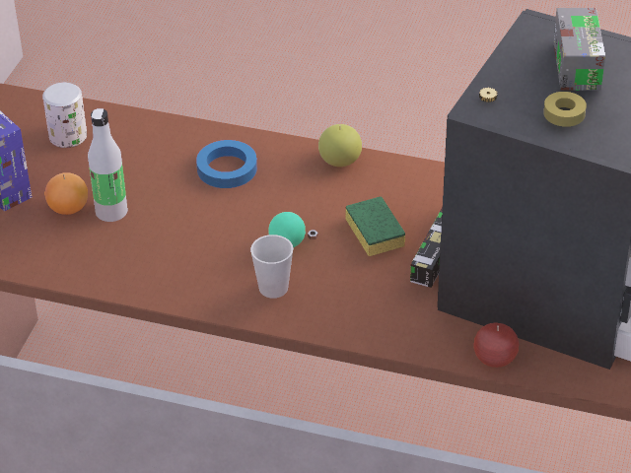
> Quick one: depth of the surface at (x=545, y=31)?
2.82 m
> What is the distance between the camera and the sponge at (x=375, y=226)?
3.06 m
> i need the depth for the can at (x=65, y=114)
3.22 m
> Checking: how far is the surface at (x=554, y=258) from the ball at (x=288, y=227)?
0.52 m
> the depth at the cup at (x=272, y=264)?
2.90 m
> hey which is further back, the surface at (x=539, y=4) or the ball at (x=288, y=227)
the surface at (x=539, y=4)
